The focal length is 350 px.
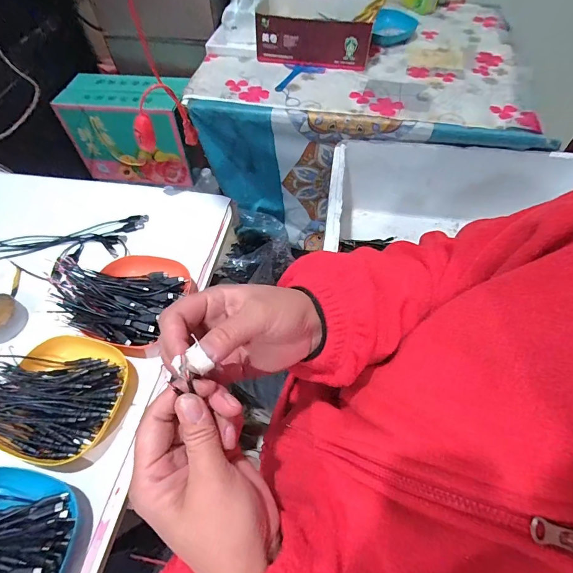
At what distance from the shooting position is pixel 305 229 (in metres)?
1.046

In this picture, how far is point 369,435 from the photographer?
0.269m

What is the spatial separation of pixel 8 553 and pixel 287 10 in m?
1.061

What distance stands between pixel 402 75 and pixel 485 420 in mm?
783

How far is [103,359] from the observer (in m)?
0.437

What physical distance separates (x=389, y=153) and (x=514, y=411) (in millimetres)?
675

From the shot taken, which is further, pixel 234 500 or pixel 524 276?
pixel 524 276

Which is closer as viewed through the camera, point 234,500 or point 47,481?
point 234,500

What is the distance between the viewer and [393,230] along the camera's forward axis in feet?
2.972

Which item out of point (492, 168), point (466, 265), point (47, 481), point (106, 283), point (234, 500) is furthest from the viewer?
point (492, 168)

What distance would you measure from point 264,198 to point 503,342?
813 millimetres

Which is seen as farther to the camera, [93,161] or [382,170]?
[93,161]

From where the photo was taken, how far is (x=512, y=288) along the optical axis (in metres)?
0.245

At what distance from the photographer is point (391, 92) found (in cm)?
73.1

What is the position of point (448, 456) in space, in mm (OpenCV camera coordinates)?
(98, 103, 215)

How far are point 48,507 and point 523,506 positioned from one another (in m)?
0.410

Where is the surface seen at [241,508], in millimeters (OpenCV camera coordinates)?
(-26, 126, 198)

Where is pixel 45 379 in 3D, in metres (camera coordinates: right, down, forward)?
(-0.285, 0.110, 0.403)

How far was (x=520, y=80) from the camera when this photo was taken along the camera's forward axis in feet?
2.526

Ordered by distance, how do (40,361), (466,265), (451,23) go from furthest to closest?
(451,23)
(40,361)
(466,265)

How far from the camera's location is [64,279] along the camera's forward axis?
45.7cm

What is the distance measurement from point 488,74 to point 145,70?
2.893 feet

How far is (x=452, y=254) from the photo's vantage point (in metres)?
0.346
